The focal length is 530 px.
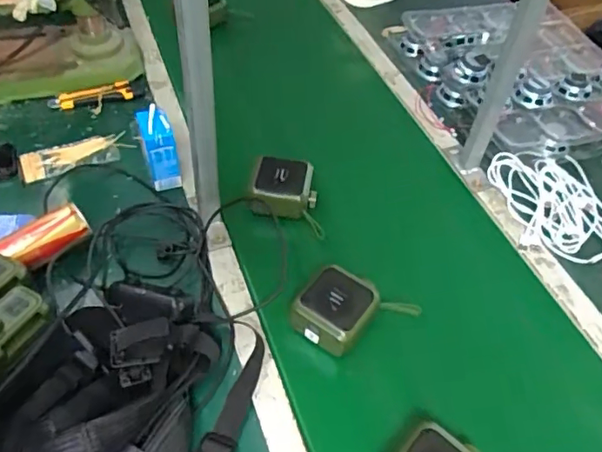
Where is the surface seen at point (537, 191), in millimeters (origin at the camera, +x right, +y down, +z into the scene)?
(377, -55, 852)

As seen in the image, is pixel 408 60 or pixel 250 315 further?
pixel 408 60

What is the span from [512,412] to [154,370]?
0.607 meters

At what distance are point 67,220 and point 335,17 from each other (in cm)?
82.0

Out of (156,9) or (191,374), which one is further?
(156,9)

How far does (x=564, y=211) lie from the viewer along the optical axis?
0.829 m

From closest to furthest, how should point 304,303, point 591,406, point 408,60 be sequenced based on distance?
point 304,303 < point 591,406 < point 408,60

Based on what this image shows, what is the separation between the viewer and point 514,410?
0.877m

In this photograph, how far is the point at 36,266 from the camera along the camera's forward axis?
69.0cm

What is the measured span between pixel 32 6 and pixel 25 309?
546 mm

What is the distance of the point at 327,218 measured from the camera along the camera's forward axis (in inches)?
44.87

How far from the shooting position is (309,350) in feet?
2.233

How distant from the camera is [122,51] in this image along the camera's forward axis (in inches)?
40.20

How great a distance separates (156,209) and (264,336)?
25.3cm

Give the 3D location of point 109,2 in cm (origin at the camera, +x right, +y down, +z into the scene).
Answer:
(-34.4, -40.1, 95.6)

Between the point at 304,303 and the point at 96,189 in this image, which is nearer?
the point at 304,303

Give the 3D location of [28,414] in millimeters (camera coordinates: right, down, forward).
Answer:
(-279, 193, 546)

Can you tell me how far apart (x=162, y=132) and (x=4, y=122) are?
36.4cm

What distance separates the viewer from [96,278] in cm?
72.8

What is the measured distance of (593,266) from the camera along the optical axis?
2.519 feet

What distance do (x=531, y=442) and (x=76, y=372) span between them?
0.694 metres

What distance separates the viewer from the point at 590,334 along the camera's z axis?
0.709 metres

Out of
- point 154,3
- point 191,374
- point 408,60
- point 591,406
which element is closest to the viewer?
point 191,374
